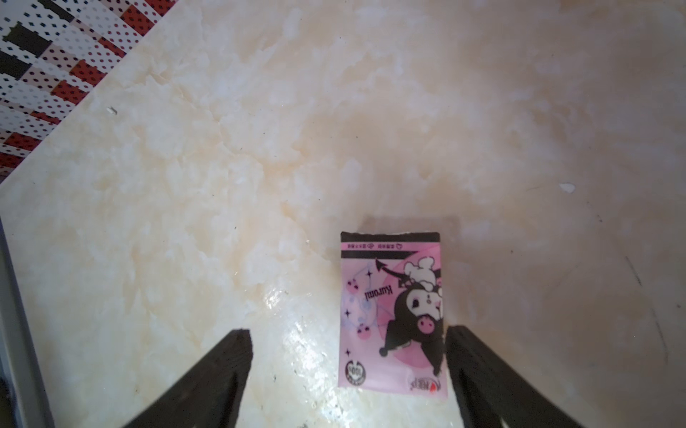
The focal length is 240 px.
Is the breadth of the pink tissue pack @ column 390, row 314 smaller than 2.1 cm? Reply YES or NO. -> NO.
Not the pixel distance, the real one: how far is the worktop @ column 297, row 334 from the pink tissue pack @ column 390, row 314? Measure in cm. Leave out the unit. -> 7
